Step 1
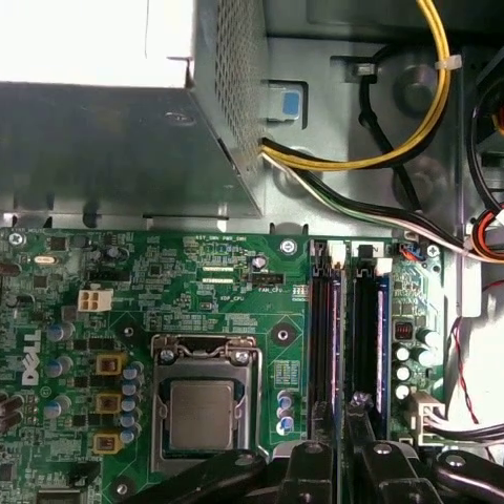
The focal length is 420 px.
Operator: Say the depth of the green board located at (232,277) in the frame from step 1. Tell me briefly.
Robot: Roughly 20.6 cm from the viewpoint.
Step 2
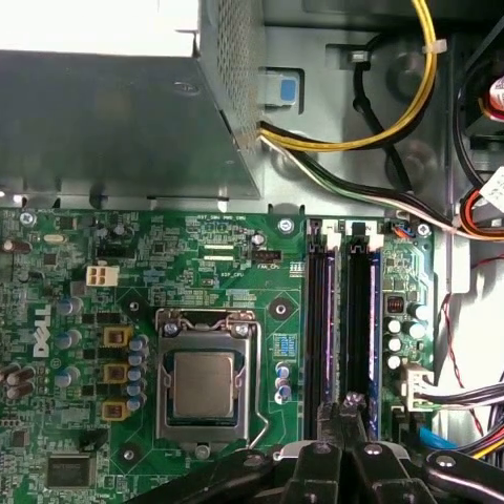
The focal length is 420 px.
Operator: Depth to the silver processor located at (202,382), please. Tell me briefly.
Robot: 20.6 cm from the camera.
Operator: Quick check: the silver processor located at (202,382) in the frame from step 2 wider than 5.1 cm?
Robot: no
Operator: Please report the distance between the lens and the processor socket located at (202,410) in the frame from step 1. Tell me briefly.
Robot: About 19.6 cm.
